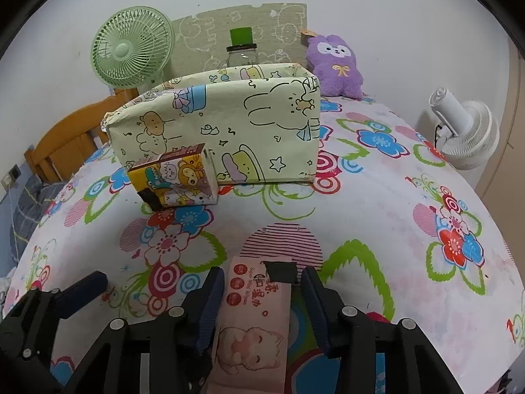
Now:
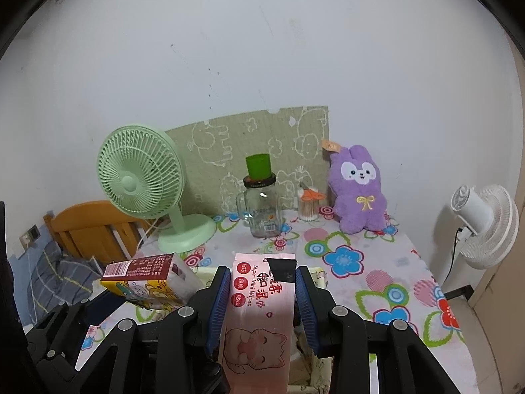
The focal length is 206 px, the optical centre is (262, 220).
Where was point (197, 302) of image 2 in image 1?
on the gripper
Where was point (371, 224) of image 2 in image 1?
[348, 89]
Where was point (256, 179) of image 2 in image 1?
[238, 43]
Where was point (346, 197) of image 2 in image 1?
[322, 65]
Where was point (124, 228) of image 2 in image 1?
hidden
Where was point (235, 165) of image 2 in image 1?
[218, 49]
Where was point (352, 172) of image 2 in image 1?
[328, 48]
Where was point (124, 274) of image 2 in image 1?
moved
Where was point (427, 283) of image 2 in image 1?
[409, 128]
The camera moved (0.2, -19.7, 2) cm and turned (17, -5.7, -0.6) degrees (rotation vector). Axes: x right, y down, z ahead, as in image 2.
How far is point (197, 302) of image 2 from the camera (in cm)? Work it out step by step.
In image 1: it moves with the camera, so can't triangulate
Depth by eye ≈ 8.3 cm
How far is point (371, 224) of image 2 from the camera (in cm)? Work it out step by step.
In image 1: (348, 89)
Lens distortion: too large to triangulate
Depth by eye ≈ 42.5 cm
